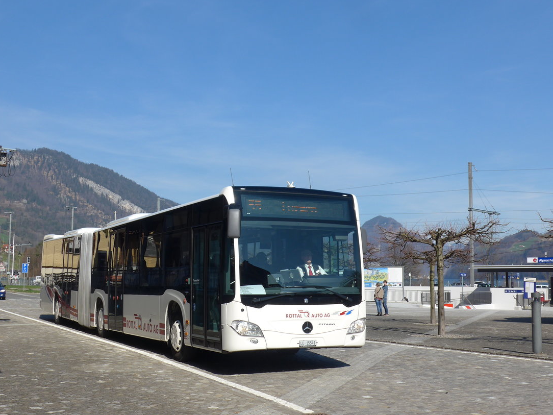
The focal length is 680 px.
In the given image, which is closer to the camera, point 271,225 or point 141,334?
point 271,225

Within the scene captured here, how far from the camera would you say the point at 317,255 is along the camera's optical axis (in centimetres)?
1136

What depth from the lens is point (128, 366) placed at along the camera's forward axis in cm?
1189

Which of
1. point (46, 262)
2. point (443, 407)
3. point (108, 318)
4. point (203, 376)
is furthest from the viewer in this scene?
point (46, 262)

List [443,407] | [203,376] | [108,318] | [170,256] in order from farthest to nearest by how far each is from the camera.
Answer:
1. [108,318]
2. [170,256]
3. [203,376]
4. [443,407]

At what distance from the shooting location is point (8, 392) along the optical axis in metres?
8.87

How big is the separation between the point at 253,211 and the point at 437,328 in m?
13.5

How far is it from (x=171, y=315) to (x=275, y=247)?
3.47m

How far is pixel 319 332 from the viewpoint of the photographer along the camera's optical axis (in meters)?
11.1

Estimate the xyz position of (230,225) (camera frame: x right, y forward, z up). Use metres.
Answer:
(-0.71, 10.47, -0.28)

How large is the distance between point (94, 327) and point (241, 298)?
10.2m

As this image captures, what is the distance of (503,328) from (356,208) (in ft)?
42.9

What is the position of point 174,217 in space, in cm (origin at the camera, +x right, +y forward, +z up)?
(-202, 1358, -19)

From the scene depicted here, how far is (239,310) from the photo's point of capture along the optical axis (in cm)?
1067

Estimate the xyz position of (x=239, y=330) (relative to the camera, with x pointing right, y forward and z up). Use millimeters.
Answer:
(-584, 10633, -1906)

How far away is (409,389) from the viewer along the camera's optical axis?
9448 millimetres

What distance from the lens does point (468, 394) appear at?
29.5 ft

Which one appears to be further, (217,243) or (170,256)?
(170,256)

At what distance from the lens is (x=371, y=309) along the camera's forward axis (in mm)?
40728

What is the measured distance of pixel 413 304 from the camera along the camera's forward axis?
4843cm

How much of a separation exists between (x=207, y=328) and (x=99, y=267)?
8.29 metres

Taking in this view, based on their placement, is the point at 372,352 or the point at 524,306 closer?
the point at 372,352

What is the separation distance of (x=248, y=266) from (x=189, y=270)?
77.3 inches
